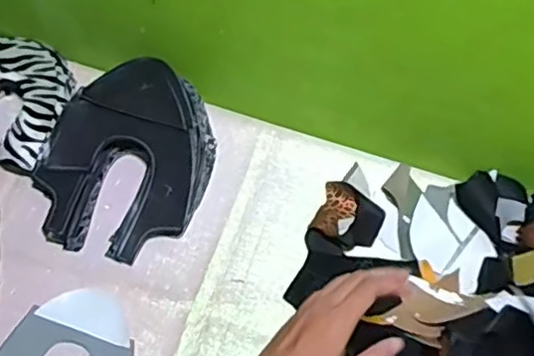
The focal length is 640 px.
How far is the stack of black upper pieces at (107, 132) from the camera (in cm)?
78.2
